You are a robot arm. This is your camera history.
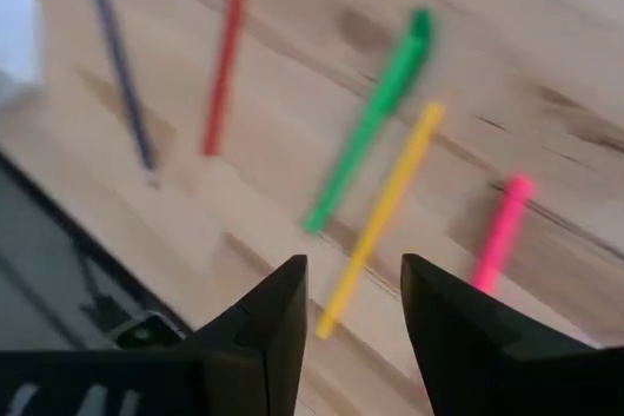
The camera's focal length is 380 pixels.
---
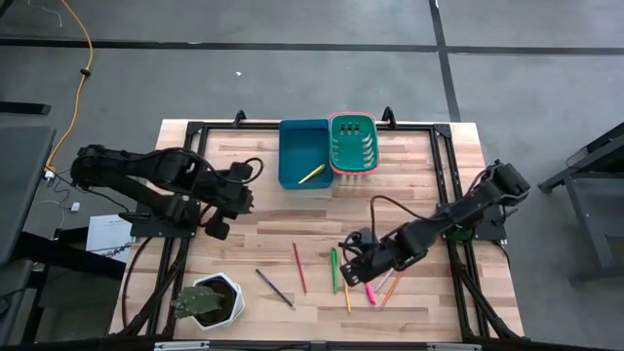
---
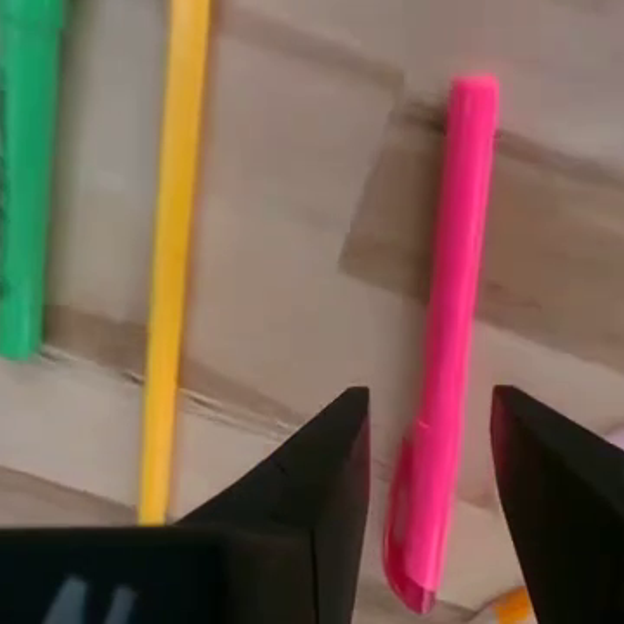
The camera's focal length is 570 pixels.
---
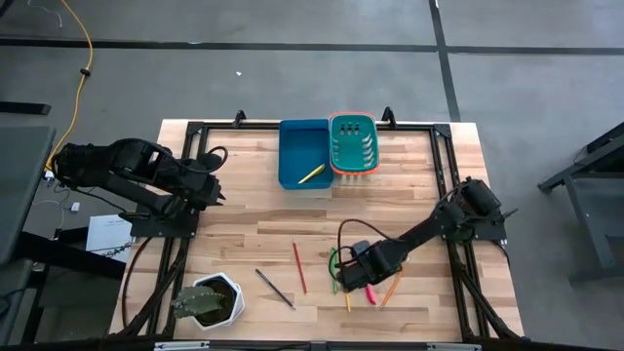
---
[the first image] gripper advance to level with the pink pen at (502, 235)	82 mm
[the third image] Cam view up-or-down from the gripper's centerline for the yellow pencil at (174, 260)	Up
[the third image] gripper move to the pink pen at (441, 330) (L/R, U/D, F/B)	Right: 2 mm, up: 8 mm, forward: 22 mm
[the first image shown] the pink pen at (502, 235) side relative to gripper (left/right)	Right
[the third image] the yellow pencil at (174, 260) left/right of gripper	Left
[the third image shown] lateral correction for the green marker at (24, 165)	Left
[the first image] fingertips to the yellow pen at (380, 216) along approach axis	109 mm
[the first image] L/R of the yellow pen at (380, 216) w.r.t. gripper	Right
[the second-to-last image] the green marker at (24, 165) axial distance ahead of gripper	19 mm
